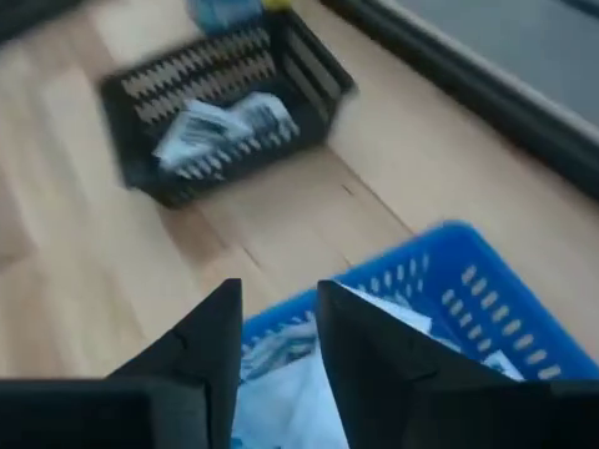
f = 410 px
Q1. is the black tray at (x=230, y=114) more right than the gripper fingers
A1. No.

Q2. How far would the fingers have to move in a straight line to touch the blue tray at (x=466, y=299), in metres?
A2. About 0.136 metres.

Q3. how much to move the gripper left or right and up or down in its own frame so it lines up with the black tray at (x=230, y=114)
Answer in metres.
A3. 0.020 metres left, then 0.026 metres up.

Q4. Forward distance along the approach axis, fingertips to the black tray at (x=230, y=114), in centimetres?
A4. About 23.4 centimetres.

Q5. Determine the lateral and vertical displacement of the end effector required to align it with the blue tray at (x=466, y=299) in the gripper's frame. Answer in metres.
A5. 0.100 metres right, then 0.049 metres down.

